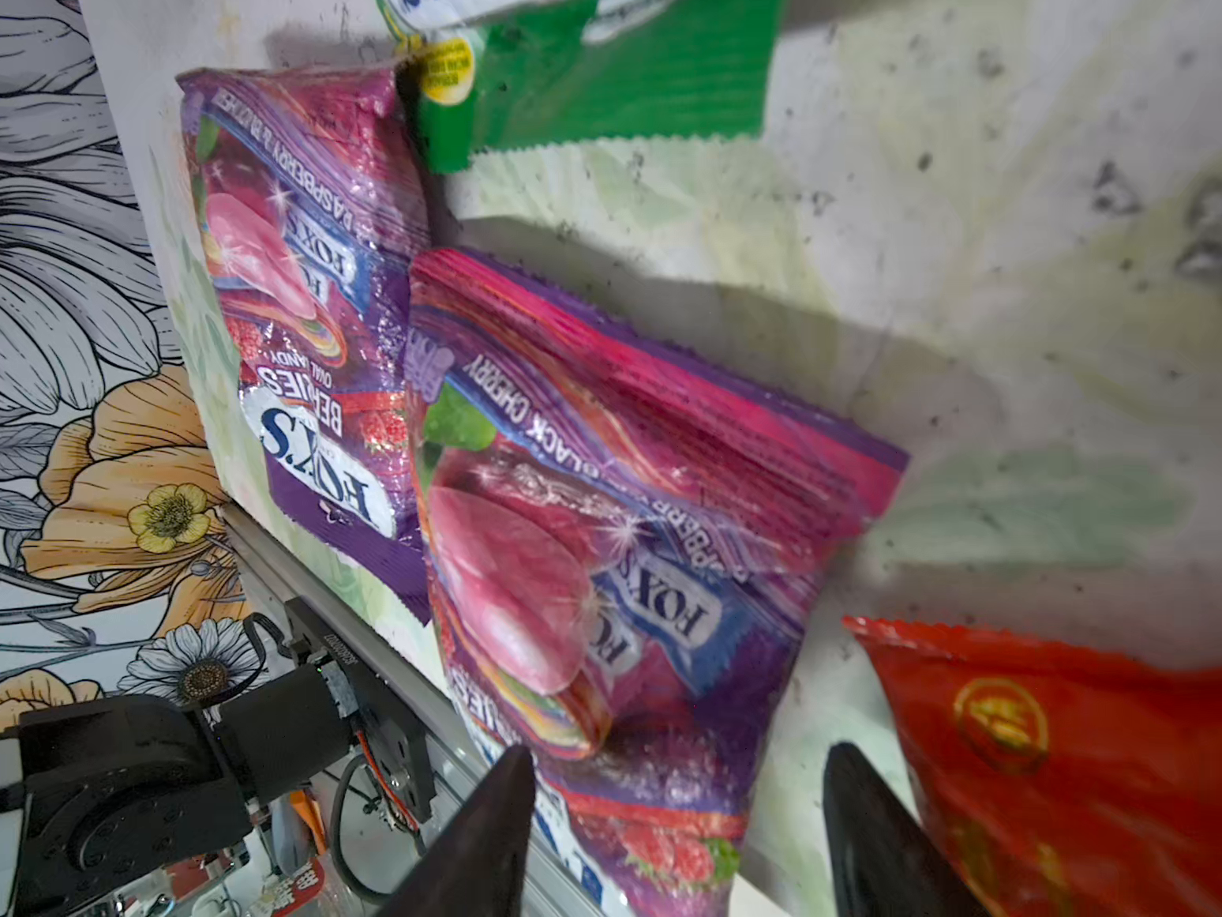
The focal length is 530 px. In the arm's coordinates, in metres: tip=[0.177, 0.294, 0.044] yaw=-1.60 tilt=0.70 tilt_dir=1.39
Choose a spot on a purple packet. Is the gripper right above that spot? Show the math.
Purple packet: at (296, 141)
Spot straight below the gripper: (702, 747)
Offset right in the image ≈ -0.126 m
Offset up in the image ≈ 0.104 m
Image right, in the arm's axes = (cos(yaw), sin(yaw)) = (cos(-1.60), sin(-1.60)) = (-0.029, -1.000)
Image up, in the arm's axes = (-sin(yaw), cos(yaw)) = (1.000, -0.029)
Move = offset right × image right + offset up × image up = -0.126 × (-0.029, -1.000) + 0.104 × (1.000, -0.029) = (0.108, 0.123) m
New position = tip + move = (0.177, 0.294) + (0.108, 0.123) = (0.285, 0.417) m
Distance to move = √(0.108² + 0.123²) = 0.164 m
Lined up (within 0.02 m)? 0.164 ≥ 0.02, so no
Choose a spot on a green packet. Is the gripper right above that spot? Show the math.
Green packet: at (643, 59)
Spot straight below the gripper: (702, 747)
Offset right in the image ≈ -0.020 m
Offset up in the image ≈ 0.105 m
Image right, in the arm's axes = (cos(yaw), sin(yaw)) = (cos(-1.60), sin(-1.60)) = (-0.029, -1.000)
Image up, in the arm's axes = (-sin(yaw), cos(yaw)) = (1.000, -0.029)
Move = offset right × image right + offset up × image up = -0.020 × (-0.029, -1.000) + 0.105 × (1.000, -0.029) = (0.106, 0.017) m
New position = tip + move = (0.177, 0.294) + (0.106, 0.017) = (0.283, 0.311) m
Distance to move = √(0.106² + 0.017²) = 0.107 m
Lined up (within 0.02 m)? 0.107 ≥ 0.02, so no
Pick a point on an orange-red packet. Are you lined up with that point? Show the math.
Orange-red packet: at (1122, 787)
Spot straight below the gripper: (702, 747)
Offset right in the image ≈ 0.057 m
Offset up in the image ≈ 0.022 m (measured in the arm's xy plane; from this camera angle, the point appears below the landing spot)
Image right, in the arm's axes = (cos(yaw), sin(yaw)) = (cos(-1.60), sin(-1.60)) = (-0.029, -1.000)
Image up, in the arm's axes = (-sin(yaw), cos(yaw)) = (1.000, -0.029)
Move = offset right × image right + offset up × image up = 0.057 × (-0.029, -1.000) + 0.022 × (1.000, -0.029) = (0.020, -0.058) m
New position = tip + move = (0.177, 0.294) + (0.020, -0.058) = (0.197, 0.236) m
Distance to move = √(0.020² + (-0.058)²) = 0.061 m
Lined up (within 0.02 m)? 0.061 ≥ 0.02, so no
